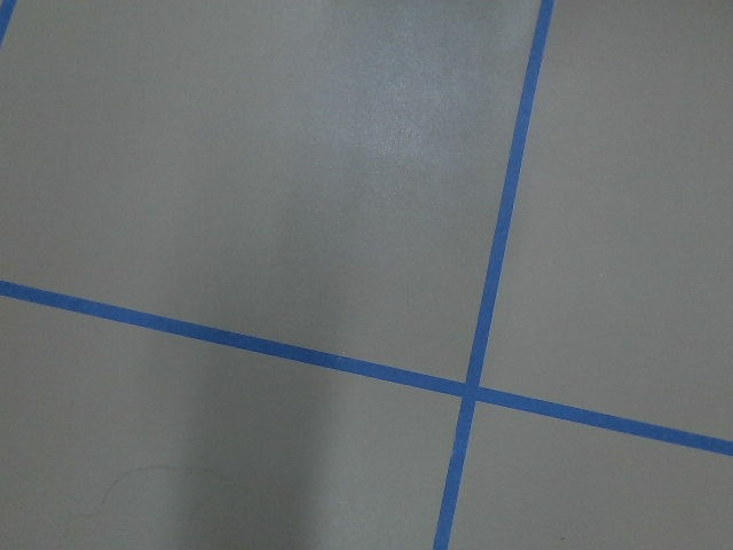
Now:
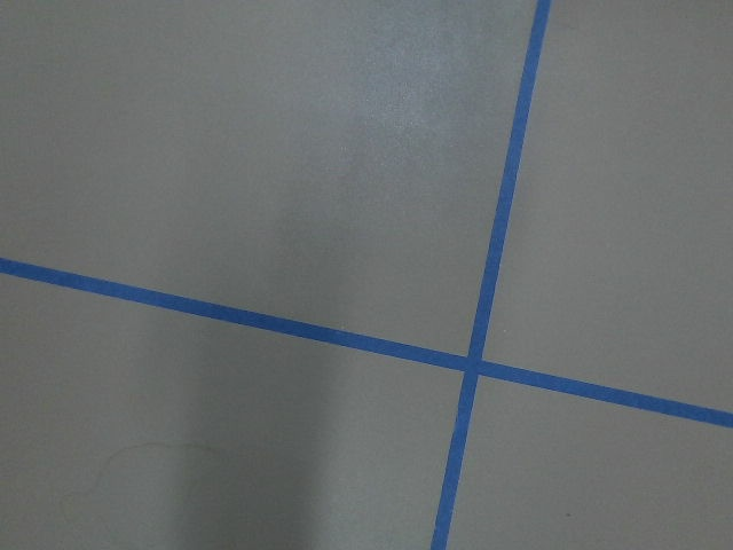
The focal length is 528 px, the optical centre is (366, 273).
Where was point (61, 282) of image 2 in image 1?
[70, 307]
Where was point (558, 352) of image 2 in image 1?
[554, 378]
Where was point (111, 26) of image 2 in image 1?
[123, 61]
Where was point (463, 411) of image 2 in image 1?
[461, 437]
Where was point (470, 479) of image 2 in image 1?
[467, 504]
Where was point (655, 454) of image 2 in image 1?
[650, 480]
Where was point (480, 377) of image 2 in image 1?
[478, 403]
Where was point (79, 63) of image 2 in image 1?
[92, 96]
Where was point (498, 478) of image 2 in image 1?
[495, 503]
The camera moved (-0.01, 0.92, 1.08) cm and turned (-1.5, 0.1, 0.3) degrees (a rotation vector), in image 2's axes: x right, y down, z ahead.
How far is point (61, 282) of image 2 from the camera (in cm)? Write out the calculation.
Match in image 1: (70, 307)
Lens distortion: small
Corrected for the turn = (70, 307) rotated by (1.5, -0.1, -0.3) degrees = (69, 295)
Disparity in y = 295 - 282 = 13 px
Pixels from centre = 295 - 273 = 22 px
Depth = (focal length * move down - pixels from centre * move ahead) / disparity = (528 * 0.92 - 22 * 1.08) / 13 = (485.76 - 23.76) / 13 = 462 / 13 = 35.5 cm
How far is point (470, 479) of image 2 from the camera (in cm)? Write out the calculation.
Match in image 1: (467, 504)
Lens distortion: small
Corrected for the turn = (467, 504) rotated by (1.5, -0.1, -0.3) degrees = (466, 487)
Disparity in y = 487 - 479 = 8 px, too small to triangulate
Estimated depth ~ 35.6 cm
